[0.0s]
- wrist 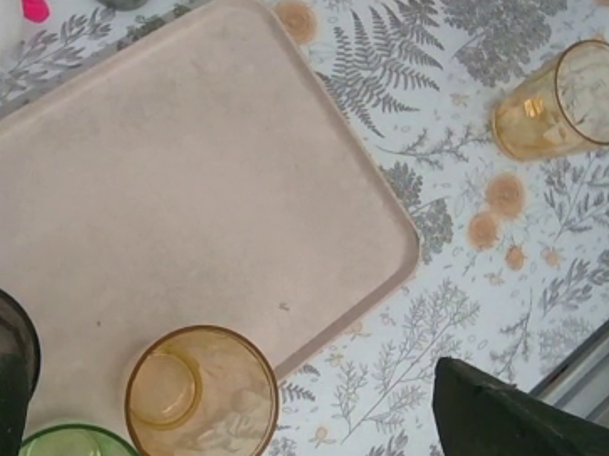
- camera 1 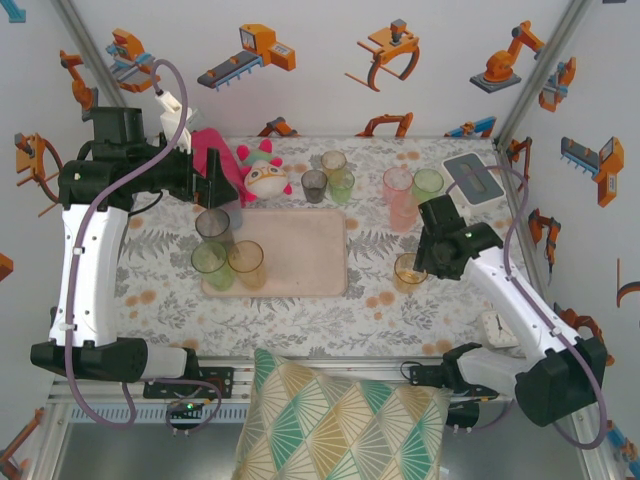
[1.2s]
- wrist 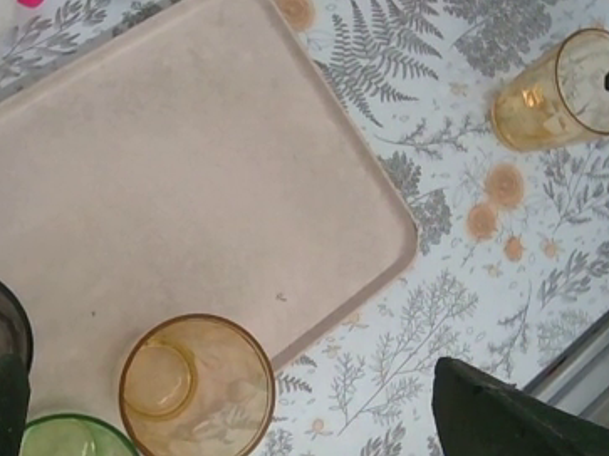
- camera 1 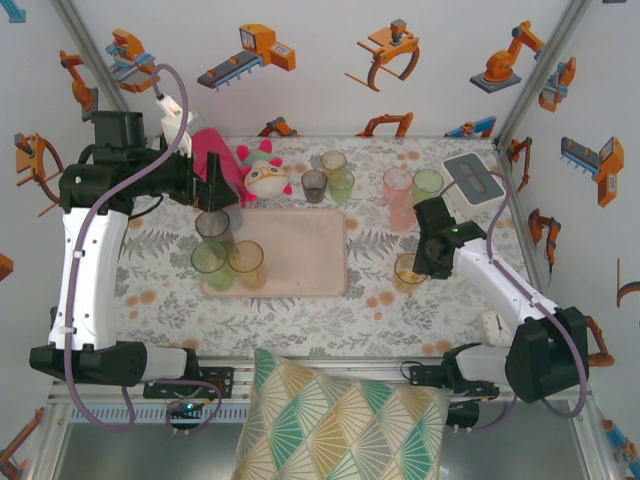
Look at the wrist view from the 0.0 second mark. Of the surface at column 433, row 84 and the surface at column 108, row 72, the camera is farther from the surface at column 433, row 84.
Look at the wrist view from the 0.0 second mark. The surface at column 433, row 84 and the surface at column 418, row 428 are 29.3cm apart.
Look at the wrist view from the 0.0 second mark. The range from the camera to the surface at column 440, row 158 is 58.7cm.
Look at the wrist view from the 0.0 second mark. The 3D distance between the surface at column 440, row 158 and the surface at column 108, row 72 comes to 28.5cm.
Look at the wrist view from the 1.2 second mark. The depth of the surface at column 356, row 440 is 51.1cm.
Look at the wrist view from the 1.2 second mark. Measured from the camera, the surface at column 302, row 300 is 50.9cm away.
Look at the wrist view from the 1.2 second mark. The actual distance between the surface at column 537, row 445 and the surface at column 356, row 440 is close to 43.2cm.
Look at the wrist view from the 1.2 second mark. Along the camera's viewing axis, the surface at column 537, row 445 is 9.9cm out.
